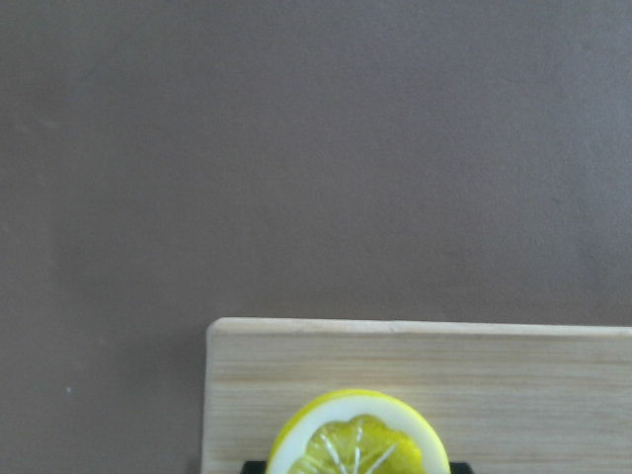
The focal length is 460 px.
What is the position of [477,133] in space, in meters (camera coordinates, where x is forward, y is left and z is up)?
(0.182, -0.064, 0.040)

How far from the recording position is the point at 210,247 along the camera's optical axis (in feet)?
0.587

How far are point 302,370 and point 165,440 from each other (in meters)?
0.063

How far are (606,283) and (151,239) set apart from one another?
0.588 ft

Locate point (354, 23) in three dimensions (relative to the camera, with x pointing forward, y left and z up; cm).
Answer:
(18.3, -1.5, 8.5)

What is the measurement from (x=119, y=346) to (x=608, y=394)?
181 mm

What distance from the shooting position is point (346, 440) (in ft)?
0.440

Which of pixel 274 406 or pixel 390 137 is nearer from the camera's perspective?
pixel 274 406

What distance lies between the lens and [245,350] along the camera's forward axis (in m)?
0.162

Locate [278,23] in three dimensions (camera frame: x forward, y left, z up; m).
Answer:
(0.183, 0.015, 0.085)

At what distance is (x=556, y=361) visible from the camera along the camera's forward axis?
0.162 m

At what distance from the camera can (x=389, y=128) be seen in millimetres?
182

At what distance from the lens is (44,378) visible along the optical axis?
0.176 m

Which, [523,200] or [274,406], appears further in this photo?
[523,200]

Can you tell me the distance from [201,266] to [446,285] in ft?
0.315

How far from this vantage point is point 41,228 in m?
0.179

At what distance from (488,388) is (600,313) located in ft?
0.190

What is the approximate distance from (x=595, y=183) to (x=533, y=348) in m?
0.072

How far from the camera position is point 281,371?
0.528 feet

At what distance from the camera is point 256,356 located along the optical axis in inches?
6.35
